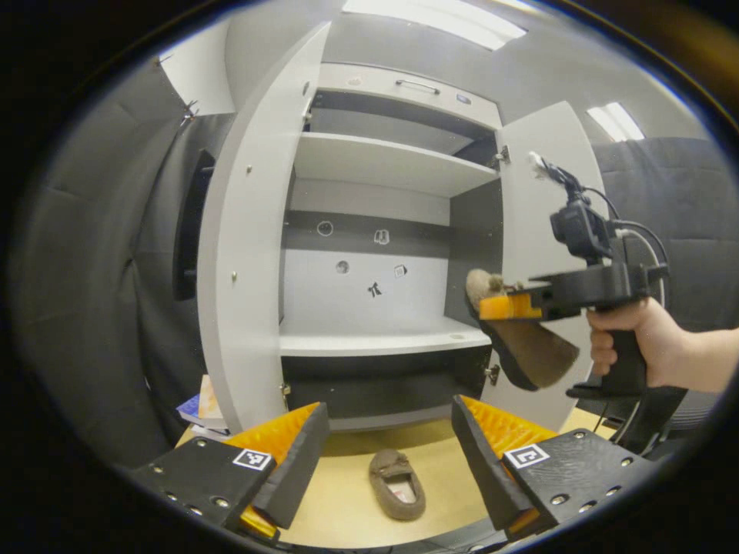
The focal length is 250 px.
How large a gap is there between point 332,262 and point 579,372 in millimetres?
651

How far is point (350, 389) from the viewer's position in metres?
0.60

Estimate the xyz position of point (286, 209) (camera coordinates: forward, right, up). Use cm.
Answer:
(56.0, -20.4, 18.7)

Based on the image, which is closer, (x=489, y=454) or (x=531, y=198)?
(x=489, y=454)

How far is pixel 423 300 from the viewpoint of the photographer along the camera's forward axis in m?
0.74

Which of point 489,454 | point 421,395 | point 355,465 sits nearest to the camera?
point 489,454

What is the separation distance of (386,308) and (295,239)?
339 millimetres

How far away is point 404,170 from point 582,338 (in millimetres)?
579

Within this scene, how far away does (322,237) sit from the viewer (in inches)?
25.53

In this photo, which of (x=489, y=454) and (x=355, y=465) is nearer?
(x=489, y=454)

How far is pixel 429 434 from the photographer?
511mm

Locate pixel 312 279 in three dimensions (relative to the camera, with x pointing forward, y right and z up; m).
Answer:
(0.647, -0.152, -0.008)

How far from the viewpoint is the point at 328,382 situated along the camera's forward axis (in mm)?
634

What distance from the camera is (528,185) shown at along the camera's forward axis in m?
0.42

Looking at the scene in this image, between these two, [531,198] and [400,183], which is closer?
[531,198]

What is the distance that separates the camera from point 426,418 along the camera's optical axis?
467 millimetres

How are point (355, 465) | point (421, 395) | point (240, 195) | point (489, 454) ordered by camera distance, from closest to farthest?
1. point (489, 454)
2. point (240, 195)
3. point (355, 465)
4. point (421, 395)

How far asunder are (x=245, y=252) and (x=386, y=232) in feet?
1.75

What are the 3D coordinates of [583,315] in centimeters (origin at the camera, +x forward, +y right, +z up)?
(30.8, 37.8, -7.7)

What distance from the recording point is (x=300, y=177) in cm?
62.3

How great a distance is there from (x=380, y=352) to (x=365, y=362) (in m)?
0.25

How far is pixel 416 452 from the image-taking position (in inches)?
17.40

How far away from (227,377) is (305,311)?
0.50 m
